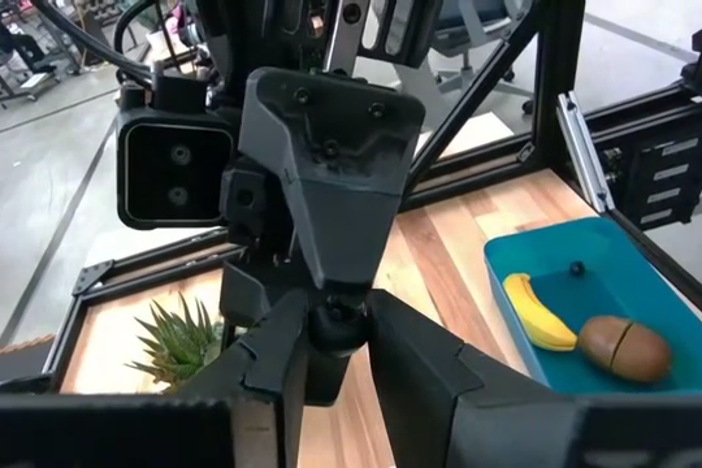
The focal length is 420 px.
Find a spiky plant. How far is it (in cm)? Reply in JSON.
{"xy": [182, 343], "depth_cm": 43.5}
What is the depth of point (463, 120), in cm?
55.7
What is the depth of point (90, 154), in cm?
367.8
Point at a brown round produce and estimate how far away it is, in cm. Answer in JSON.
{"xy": [619, 343], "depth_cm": 36.0}
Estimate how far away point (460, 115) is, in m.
0.556
